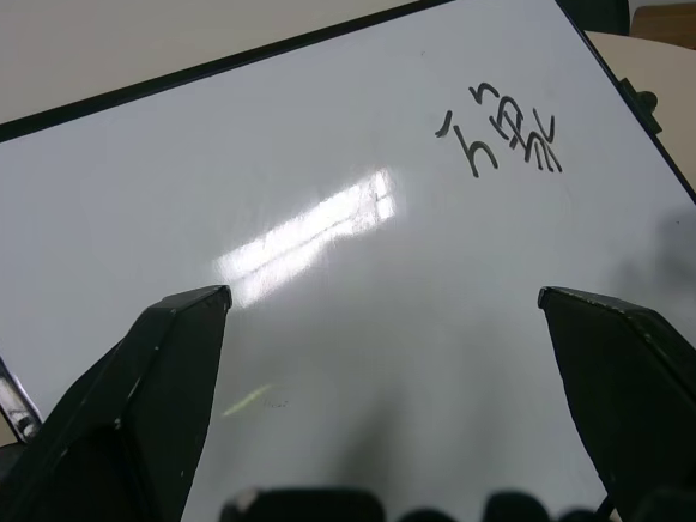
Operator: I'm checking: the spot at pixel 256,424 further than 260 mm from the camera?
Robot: No.
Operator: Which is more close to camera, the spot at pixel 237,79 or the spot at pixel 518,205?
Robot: The spot at pixel 237,79.
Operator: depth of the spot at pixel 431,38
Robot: 209 mm.
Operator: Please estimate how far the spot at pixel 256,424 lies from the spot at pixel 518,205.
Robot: 139 mm.
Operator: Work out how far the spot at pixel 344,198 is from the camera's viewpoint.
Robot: 163 mm.
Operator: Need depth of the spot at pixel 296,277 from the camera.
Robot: 147 mm.
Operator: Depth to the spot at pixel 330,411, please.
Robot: 138 mm.
